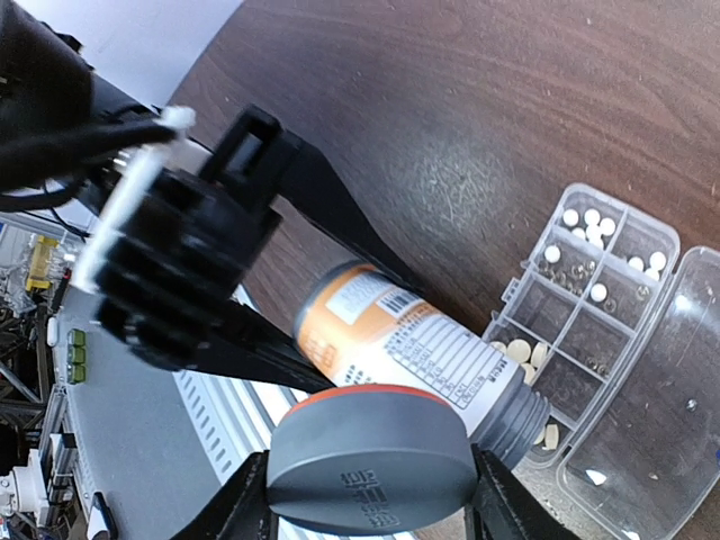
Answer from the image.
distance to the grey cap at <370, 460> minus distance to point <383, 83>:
-21 centimeters
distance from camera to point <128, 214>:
6 centimeters
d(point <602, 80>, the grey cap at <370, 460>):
24 centimeters
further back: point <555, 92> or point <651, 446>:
point <555, 92>
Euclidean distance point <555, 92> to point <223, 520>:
25 centimeters
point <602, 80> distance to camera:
18 centimeters
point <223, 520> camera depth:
6 centimeters
